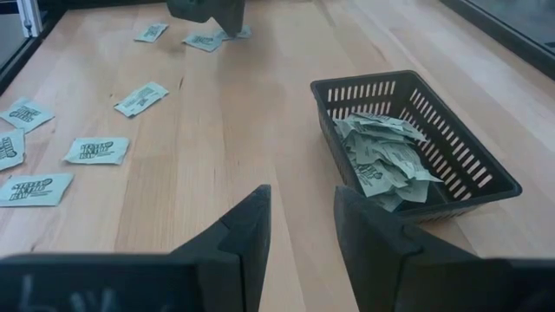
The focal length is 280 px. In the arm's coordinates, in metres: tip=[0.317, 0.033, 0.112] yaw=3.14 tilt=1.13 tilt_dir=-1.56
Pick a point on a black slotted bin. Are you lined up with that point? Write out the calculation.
Black slotted bin: pixel (394, 94)
Going straight down, the gripper lands at: (299, 302)
Gap right in the image ≈ 0.111 m
Gap up in the image ≈ 0.192 m
Image right, in the arm's axes = (cos(yaw), sin(yaw)) = (cos(3.14), sin(3.14)) = (-1.000, 0.002)
Image up, in the arm's axes = (-sin(yaw), cos(yaw)) = (-0.002, -1.000)
Move = gap right × image right + gap up × image up = 0.111 × (-1.000, 0.002) + 0.192 × (-0.002, -1.000) = (-0.111, -0.192) m
Goal = tip + move = (0.317, 0.033) + (-0.111, -0.192) = (0.206, -0.159) m
Distance to move = √((-0.111)² + (-0.192)²) = 0.222 m
Lined up (within 0.02 m)? 0.222 ≥ 0.02, so no
